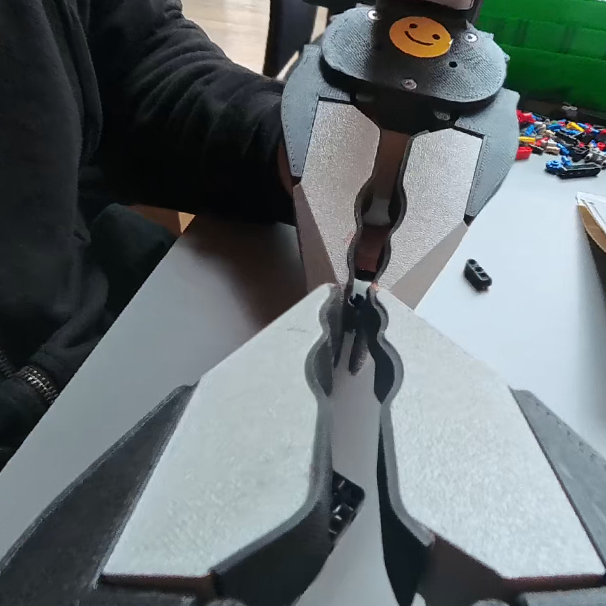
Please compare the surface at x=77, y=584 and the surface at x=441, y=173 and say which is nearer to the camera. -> The surface at x=77, y=584 is in front.
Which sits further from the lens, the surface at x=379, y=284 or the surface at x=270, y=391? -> Farther: the surface at x=379, y=284
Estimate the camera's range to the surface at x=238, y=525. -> The camera is 2.7 inches from the surface at x=238, y=525.
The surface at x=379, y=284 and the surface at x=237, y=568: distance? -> Around 4.2 inches.
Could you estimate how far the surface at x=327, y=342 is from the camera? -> It's about 4.3 inches away.
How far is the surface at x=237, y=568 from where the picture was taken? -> 2.5 inches, roughly.
